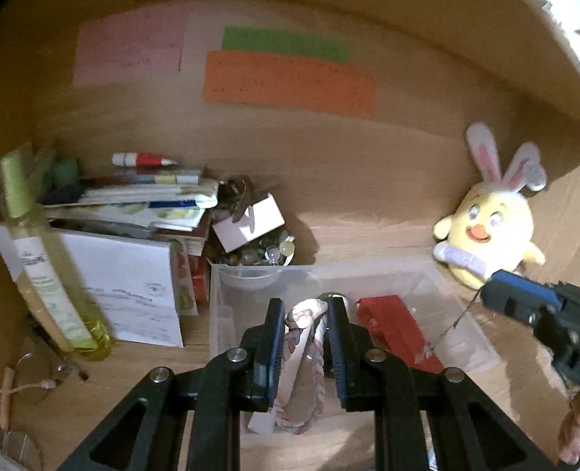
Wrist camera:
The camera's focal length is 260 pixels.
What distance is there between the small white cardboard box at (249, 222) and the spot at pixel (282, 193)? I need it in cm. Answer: 8.8 cm
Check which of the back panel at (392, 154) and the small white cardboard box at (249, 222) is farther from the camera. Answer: The back panel
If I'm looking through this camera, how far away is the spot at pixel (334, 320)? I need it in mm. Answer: 97 mm
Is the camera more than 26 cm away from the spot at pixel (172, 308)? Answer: No
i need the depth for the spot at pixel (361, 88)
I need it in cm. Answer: 27.5 cm
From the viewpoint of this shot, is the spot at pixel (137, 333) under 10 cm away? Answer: No
